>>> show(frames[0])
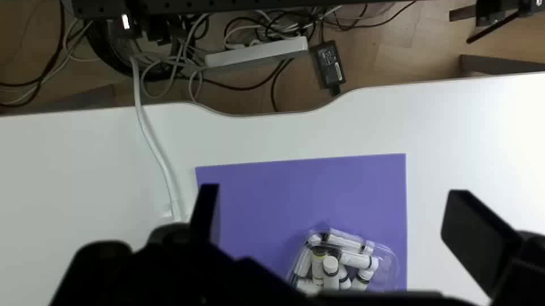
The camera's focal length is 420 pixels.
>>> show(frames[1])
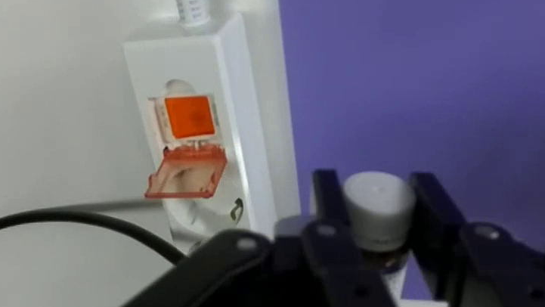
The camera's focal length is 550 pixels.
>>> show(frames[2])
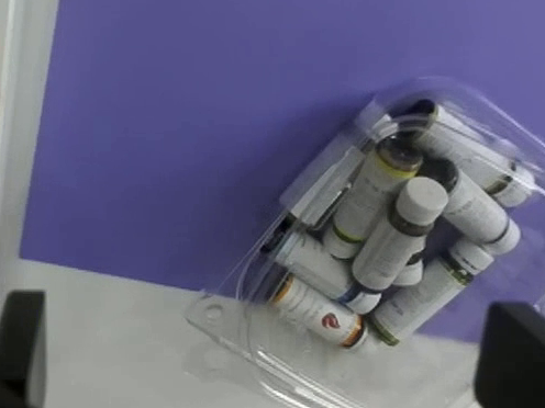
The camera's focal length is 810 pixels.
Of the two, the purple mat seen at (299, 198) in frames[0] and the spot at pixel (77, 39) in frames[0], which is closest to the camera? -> The purple mat seen at (299, 198) in frames[0]
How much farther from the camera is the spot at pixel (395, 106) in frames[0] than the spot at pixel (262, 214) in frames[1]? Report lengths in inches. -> 12.6 in
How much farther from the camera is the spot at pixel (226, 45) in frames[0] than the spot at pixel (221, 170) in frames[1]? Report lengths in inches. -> 40.9 in
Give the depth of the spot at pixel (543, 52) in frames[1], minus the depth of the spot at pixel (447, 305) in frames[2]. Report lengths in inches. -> -10.4 in
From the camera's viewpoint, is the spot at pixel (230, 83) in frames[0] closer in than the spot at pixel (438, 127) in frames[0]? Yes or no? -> No
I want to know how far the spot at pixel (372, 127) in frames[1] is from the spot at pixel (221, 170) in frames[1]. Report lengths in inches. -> ~3.2 in
